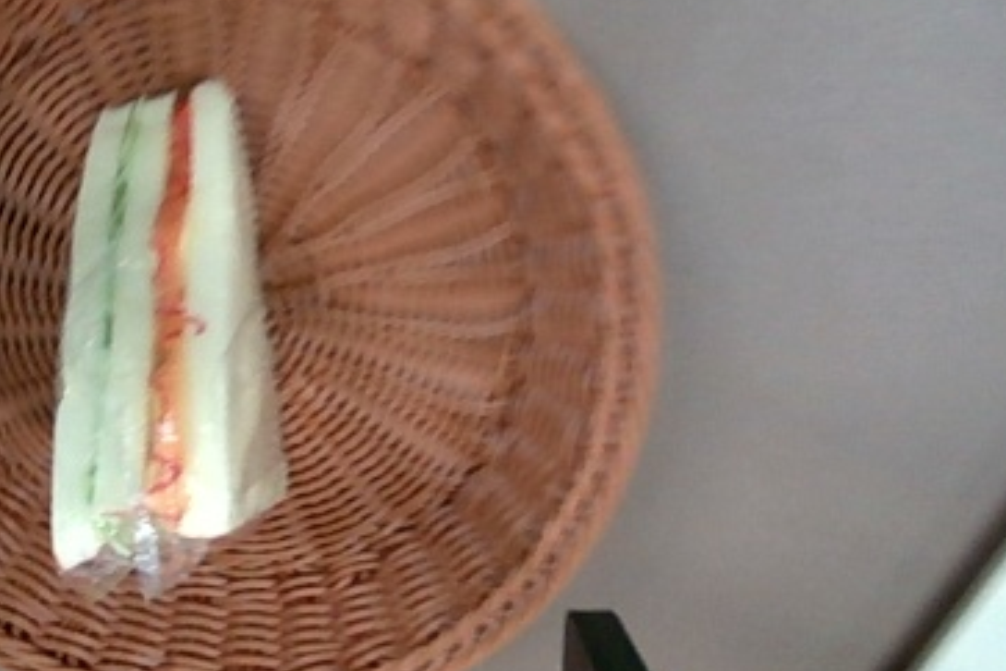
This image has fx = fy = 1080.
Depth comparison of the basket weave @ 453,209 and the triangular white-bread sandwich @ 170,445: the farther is the basket weave.
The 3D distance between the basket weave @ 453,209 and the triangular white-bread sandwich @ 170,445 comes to 13.3 cm.
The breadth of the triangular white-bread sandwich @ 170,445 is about 6.0 cm.
